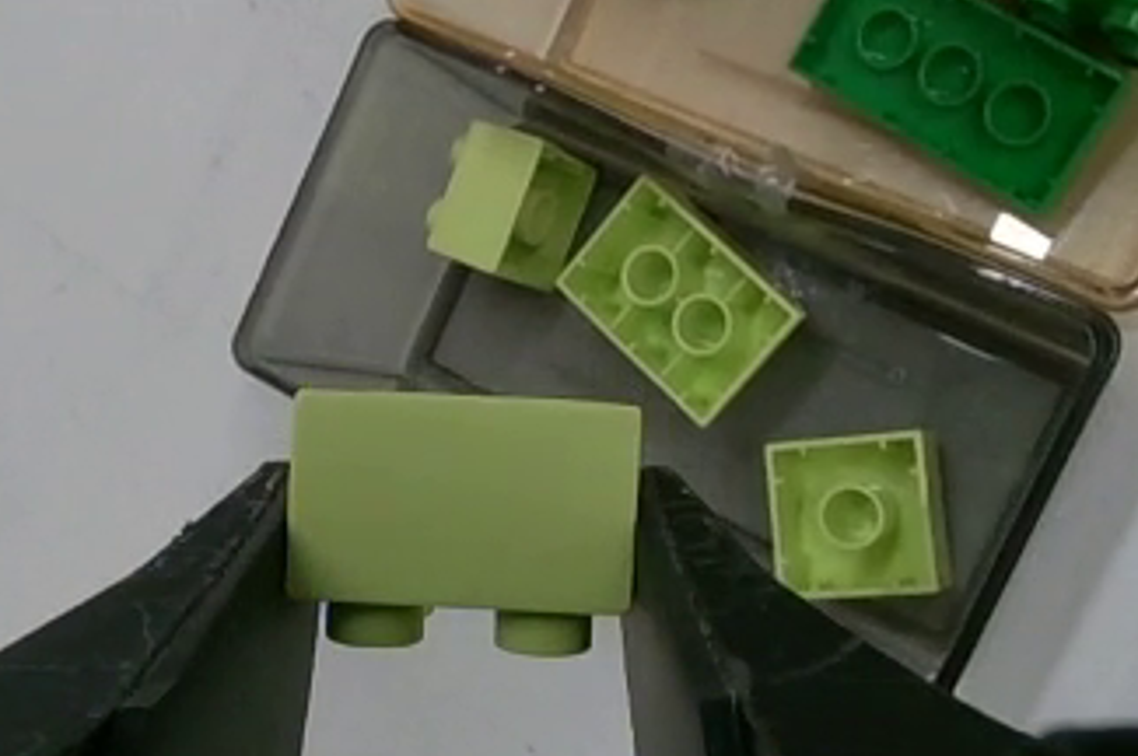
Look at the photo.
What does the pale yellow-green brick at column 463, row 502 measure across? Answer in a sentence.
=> Side to side, the width of the pale yellow-green brick at column 463, row 502 is about 19 mm.
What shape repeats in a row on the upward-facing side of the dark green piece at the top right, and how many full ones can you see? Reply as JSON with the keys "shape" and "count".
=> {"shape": "circle", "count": 3}
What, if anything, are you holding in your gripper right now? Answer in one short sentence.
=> I'm holding a pale yellow-green toy brick.
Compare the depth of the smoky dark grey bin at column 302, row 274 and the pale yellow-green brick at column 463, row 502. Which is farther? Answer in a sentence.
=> Out of the smoky dark grey bin at column 302, row 274 and the pale yellow-green brick at column 463, row 502, the one further from the camera is the smoky dark grey bin.
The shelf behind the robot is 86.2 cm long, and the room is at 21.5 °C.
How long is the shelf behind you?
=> 86.2 cm long
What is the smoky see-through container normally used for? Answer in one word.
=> Storage
